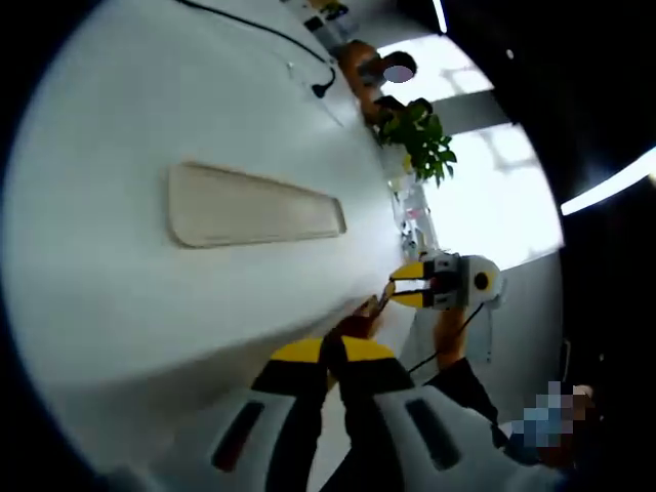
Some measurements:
In this image, the depth of the spot at 478,226 is roughly 2.23 m.
From the look of it, the spot at 192,232 is 0.10 m from the camera.
The spot at 281,217 sits 0.17 m from the camera.
Looking through the camera, the spot at 170,207 is about 0.09 m away.
Measured from the camera, the spot at 455,243 is 2.36 m away.
The depth of the spot at 467,182 is 2.26 m.
Seen from the camera, the spot at 503,351 lies at a depth of 1.95 m.
